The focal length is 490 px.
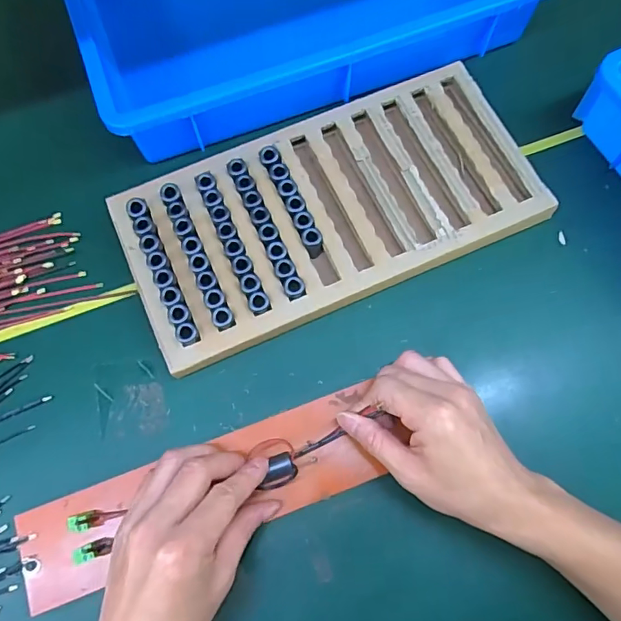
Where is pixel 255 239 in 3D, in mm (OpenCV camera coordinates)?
(-46, -60, 419)

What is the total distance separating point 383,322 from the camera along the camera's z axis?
0.416m

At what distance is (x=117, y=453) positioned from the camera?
1.296 feet

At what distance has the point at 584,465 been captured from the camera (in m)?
0.393

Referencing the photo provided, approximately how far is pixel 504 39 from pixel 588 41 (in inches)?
4.89

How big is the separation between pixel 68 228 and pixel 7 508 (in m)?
0.240

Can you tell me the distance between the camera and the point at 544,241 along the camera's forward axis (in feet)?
1.442

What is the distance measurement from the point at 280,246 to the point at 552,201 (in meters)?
0.239

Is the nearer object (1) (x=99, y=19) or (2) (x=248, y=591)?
(2) (x=248, y=591)

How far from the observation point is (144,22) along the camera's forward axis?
0.542 metres

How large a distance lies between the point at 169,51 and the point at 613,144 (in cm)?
45.4

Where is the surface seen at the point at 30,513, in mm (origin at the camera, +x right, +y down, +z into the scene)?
(-212, 154, 374)

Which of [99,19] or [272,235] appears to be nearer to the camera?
[272,235]

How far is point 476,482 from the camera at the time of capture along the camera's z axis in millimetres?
318

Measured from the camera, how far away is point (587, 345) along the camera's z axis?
0.420m

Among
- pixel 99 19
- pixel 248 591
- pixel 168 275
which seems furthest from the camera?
pixel 99 19

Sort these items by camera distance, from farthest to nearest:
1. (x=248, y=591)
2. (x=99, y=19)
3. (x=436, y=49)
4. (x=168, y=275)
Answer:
(x=99, y=19), (x=436, y=49), (x=168, y=275), (x=248, y=591)

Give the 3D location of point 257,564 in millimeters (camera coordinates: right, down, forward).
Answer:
(-40, 189, 368)

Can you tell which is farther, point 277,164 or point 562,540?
point 277,164

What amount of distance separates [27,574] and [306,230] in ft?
1.094

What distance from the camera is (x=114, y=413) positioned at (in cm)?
40.7

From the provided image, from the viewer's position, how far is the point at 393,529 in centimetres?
37.0

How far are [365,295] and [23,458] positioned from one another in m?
0.305
